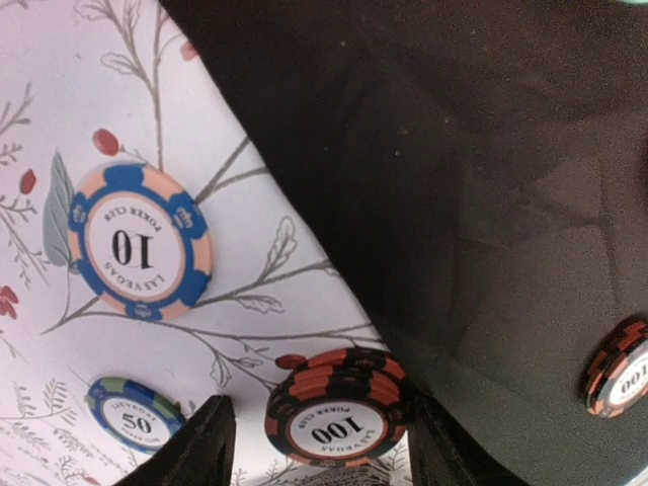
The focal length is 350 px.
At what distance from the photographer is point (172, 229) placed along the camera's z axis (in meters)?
0.072

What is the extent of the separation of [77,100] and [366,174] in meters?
0.069

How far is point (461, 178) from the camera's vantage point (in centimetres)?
6.7

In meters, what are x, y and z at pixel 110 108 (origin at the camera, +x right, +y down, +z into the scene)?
(-0.047, -0.029, 0.064)

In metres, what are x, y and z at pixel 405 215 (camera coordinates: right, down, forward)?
(0.018, -0.005, 0.070)

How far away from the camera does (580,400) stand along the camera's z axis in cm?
9.6

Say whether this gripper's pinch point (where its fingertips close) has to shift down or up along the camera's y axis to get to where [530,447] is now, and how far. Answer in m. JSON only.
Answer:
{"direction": "down", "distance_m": 0.033}

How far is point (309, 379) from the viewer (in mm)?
83

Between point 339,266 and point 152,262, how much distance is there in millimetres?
44

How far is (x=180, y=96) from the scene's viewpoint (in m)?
0.063

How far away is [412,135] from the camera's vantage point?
6.4cm

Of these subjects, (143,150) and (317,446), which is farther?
(317,446)

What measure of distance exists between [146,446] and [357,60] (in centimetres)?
14.1

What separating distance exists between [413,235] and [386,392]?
0.043 m

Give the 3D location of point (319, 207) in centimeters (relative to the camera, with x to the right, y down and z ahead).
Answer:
(0.0, -0.6, 6.9)

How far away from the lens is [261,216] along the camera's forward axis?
7.3 centimetres

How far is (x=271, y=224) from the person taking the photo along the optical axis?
0.073 m

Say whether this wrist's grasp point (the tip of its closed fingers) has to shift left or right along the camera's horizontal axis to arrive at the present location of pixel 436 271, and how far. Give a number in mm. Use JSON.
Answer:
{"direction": "right", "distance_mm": 26}

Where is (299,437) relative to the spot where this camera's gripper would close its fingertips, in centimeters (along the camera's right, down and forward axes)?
(-0.7, 0.7, -0.4)

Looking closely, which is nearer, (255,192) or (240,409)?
(255,192)

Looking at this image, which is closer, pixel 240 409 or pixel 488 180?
pixel 488 180

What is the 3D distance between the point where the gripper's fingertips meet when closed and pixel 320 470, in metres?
0.035

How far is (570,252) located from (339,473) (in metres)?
0.106

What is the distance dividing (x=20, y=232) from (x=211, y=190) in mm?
64

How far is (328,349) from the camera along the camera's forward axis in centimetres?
8.5
